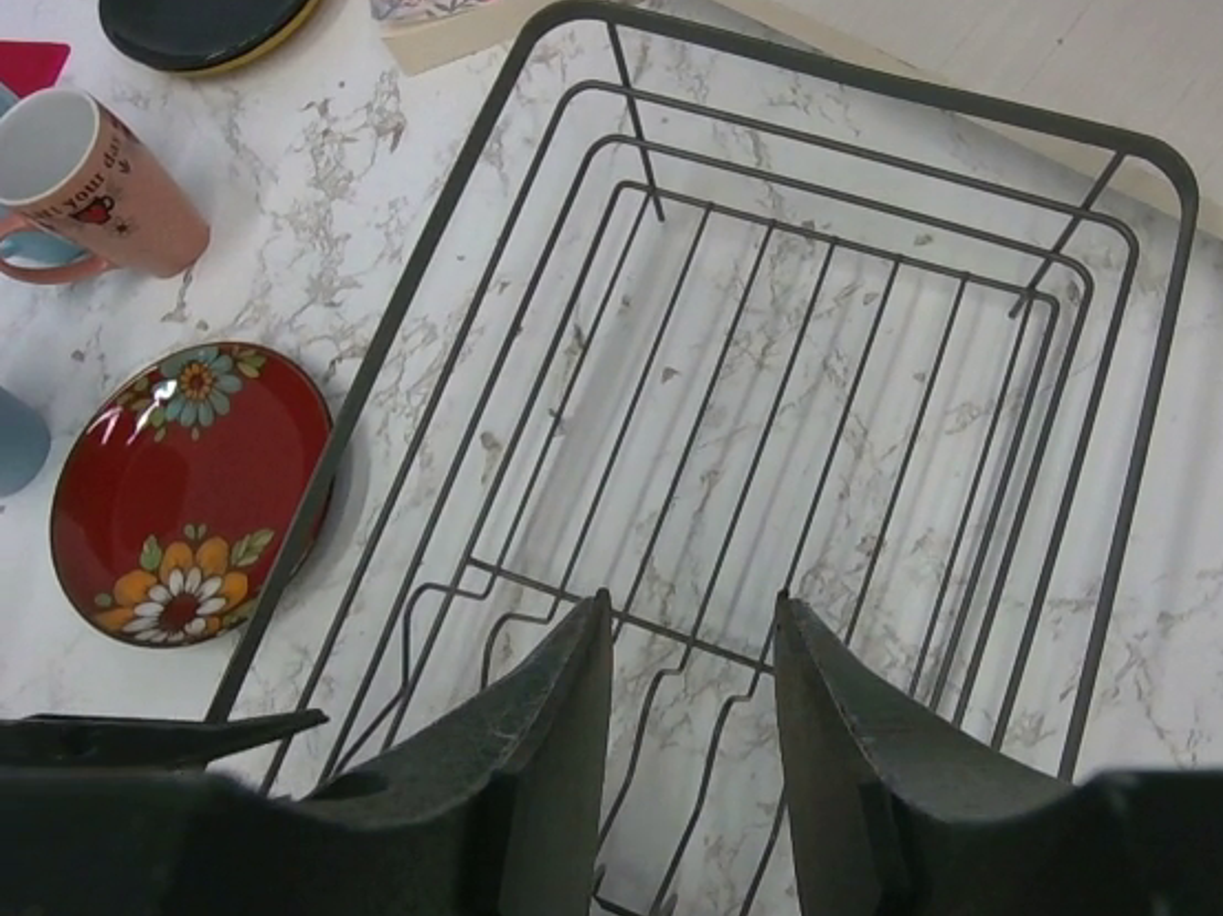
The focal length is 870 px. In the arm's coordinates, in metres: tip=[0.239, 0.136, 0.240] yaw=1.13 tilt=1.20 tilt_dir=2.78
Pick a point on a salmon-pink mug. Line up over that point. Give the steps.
Salmon-pink mug: pixel (89, 177)
Spot straight below the gripper: (804, 721)
Offset right in the image ≈ -0.325 m
Offset up in the image ≈ 0.255 m
Image right, in the arm's axes = (cos(yaw), sin(yaw)) = (cos(1.13), sin(1.13)) = (0.427, 0.904)
Image up, in the arm's axes = (-sin(yaw), cos(yaw)) = (-0.904, 0.427)
Move = offset right * image right + offset up * image up = -0.325 * (0.427, 0.904) + 0.255 * (-0.904, 0.427) = (-0.369, -0.185) m
Target = tip + move = (0.239, 0.136) + (-0.369, -0.185) = (-0.130, -0.049) m
Distance to move = sqrt((-0.369)^2 + (-0.185)^2) = 0.413 m
Lined up before moving (within 0.02 m)? 0.413 >= 0.02, so no
